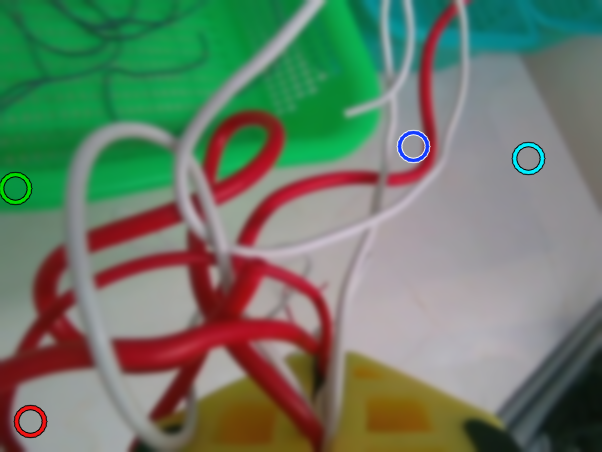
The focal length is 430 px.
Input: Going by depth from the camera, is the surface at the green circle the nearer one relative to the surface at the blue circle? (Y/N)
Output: Y.
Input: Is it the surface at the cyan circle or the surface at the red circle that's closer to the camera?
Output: The surface at the red circle.
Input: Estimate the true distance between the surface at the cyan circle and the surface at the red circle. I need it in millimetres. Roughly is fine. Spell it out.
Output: Five hundred eighty-three millimetres.
